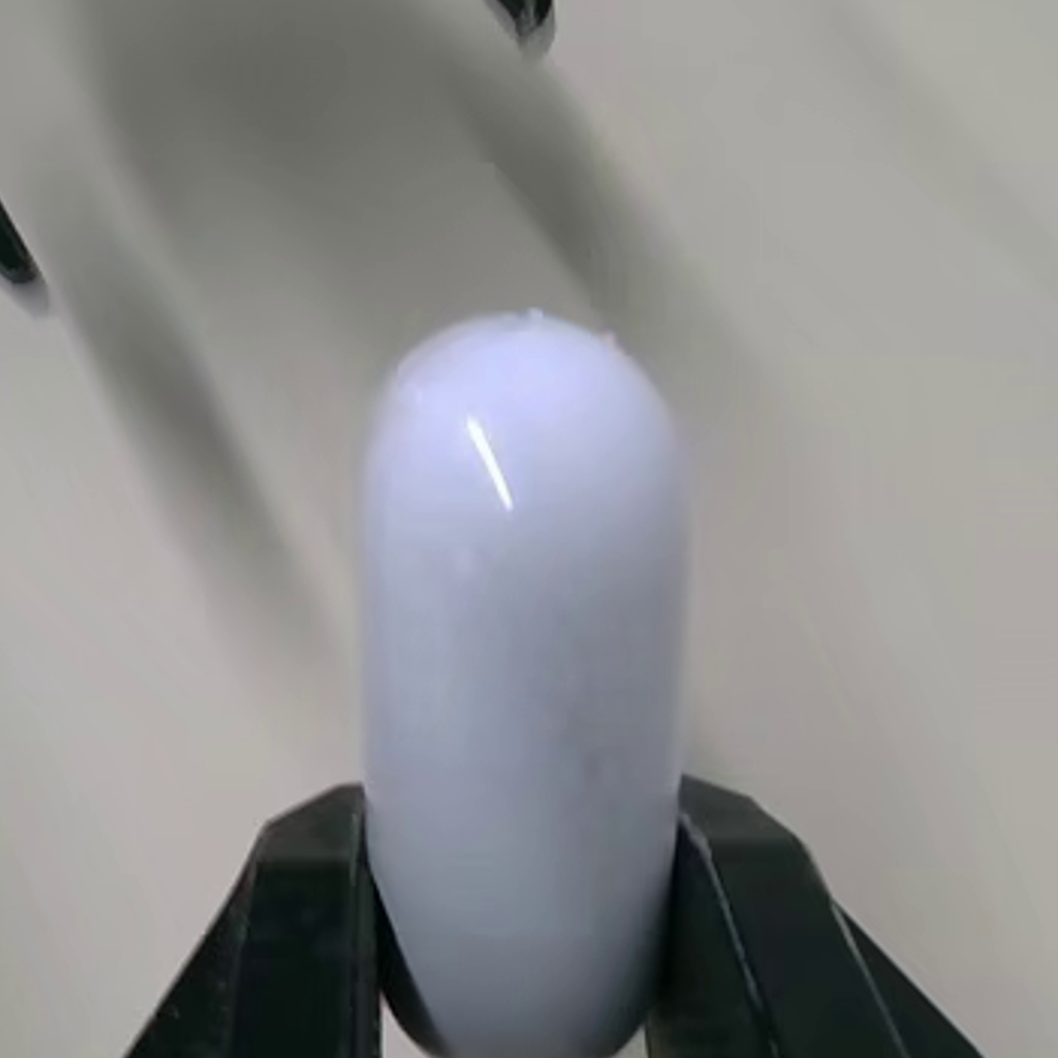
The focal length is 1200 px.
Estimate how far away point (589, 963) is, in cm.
7.3
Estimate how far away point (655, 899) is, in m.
0.077
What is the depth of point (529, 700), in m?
0.069
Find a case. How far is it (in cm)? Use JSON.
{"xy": [519, 697], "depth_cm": 6.9}
